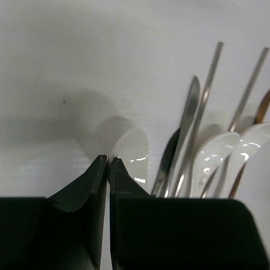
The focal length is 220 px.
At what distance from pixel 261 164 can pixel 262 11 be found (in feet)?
0.59

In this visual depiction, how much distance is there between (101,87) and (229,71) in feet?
0.41

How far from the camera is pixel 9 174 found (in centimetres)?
14.3

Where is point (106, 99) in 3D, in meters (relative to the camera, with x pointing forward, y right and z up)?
(0.160, -0.021, 0.026)

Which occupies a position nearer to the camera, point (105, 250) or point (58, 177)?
point (58, 177)

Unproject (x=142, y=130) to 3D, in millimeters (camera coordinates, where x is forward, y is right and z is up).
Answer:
(185, 6, 4)

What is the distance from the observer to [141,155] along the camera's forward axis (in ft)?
0.60

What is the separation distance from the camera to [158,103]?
7.23 inches

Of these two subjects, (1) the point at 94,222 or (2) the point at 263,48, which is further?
(2) the point at 263,48

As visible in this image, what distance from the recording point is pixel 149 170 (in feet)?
0.67

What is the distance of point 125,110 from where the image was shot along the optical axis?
0.17 meters

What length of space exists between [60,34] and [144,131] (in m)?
0.10

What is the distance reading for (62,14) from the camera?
12.8 cm

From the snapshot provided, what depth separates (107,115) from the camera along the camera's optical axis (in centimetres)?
16.4

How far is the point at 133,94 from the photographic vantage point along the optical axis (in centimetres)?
16.9

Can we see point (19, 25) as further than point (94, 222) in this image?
Yes

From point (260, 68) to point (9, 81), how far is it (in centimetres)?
22.8

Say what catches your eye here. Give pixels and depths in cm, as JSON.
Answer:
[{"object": "white spoon", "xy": [135, 152], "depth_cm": 17.7}, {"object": "dark stick", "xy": [168, 160], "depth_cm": 21.2}]
